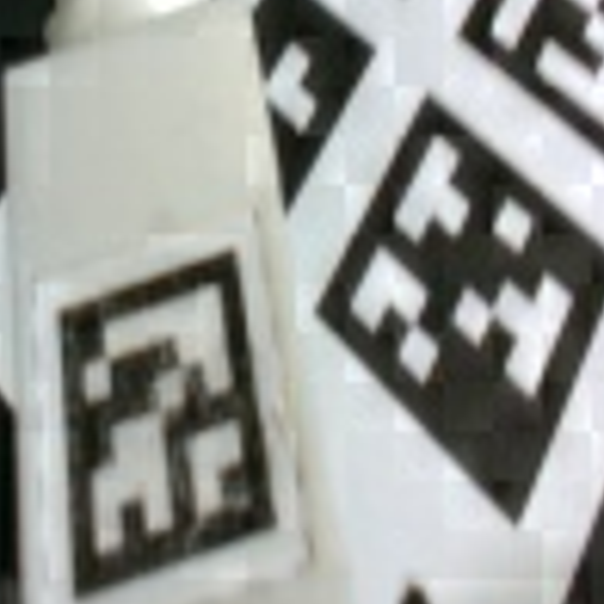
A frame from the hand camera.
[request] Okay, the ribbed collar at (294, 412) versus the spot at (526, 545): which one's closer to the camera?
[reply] Not found
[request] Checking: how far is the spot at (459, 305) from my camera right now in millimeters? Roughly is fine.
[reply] Roughly 220mm
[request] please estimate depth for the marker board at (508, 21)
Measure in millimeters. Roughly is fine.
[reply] Roughly 250mm
